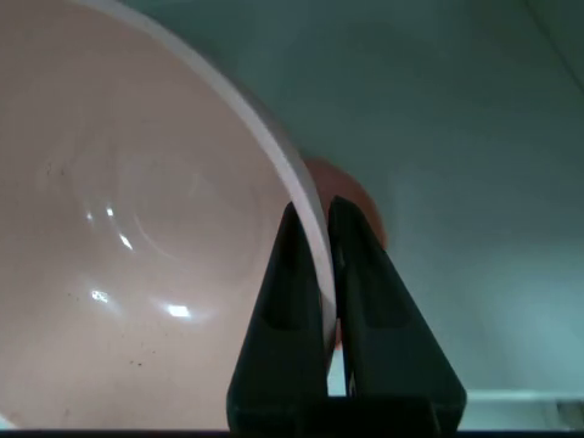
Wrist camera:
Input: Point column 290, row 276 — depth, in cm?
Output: ~8.6 cm.
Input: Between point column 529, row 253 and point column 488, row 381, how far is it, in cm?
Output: ~7.4 cm.
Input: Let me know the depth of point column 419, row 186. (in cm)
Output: ~25.2 cm.
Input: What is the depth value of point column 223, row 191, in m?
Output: ~0.144 m.
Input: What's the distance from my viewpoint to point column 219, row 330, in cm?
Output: ~15.2 cm.
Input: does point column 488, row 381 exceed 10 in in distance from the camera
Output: No.
